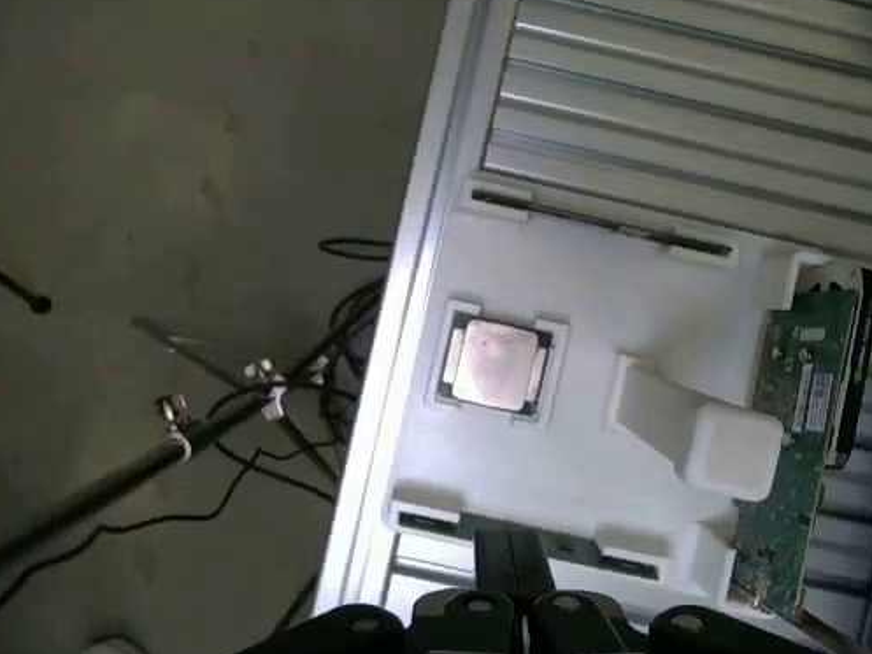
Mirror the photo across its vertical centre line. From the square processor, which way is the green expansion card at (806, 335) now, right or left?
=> left
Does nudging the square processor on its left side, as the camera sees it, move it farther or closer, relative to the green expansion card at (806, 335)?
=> closer
